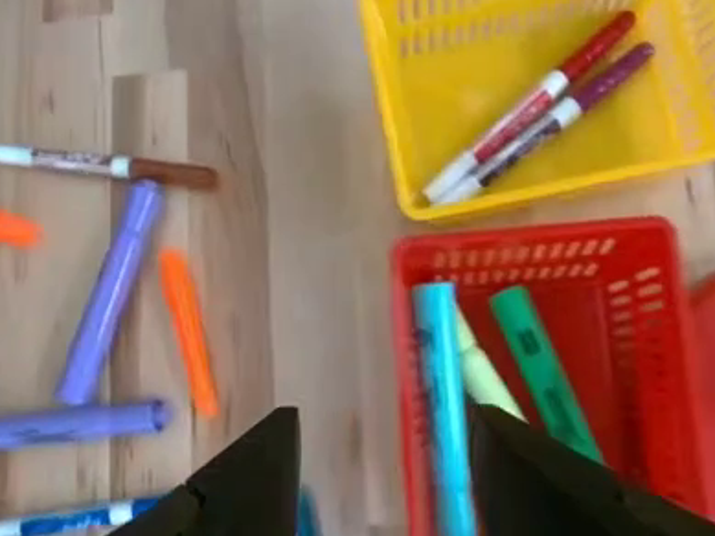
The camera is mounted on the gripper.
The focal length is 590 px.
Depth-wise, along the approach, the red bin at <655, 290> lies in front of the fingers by 5.4 in.
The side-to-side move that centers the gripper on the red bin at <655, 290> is 4.8 in right.
